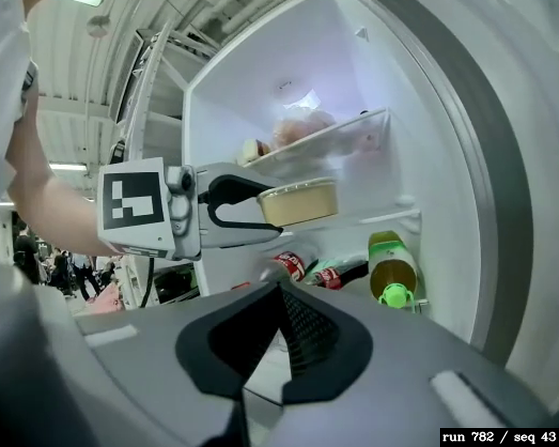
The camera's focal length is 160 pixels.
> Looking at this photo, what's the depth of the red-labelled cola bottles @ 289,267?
42.6 centimeters.
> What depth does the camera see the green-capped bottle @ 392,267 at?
24.8 centimeters.
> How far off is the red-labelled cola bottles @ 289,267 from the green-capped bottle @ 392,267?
25.1 centimeters.
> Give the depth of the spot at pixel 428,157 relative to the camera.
15.2 centimeters.
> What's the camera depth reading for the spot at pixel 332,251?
58.6 centimeters.
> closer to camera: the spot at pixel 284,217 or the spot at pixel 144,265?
The spot at pixel 284,217.
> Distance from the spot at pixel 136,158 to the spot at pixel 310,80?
51.6 centimeters.
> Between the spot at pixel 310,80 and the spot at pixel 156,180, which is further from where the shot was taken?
The spot at pixel 310,80.
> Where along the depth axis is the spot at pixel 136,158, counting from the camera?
29.9 centimeters.
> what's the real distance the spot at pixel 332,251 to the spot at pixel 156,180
57.3 centimeters.
